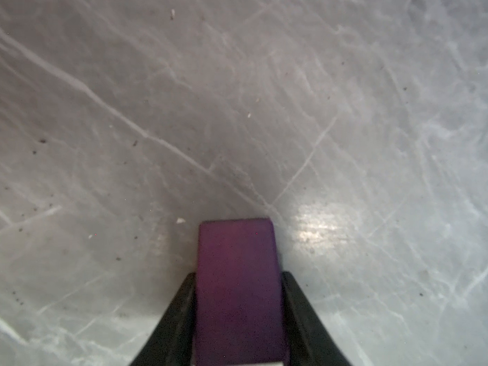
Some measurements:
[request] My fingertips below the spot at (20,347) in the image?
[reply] no
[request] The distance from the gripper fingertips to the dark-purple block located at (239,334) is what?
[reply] approximately 1.8 centimetres
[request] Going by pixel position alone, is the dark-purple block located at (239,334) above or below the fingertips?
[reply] below
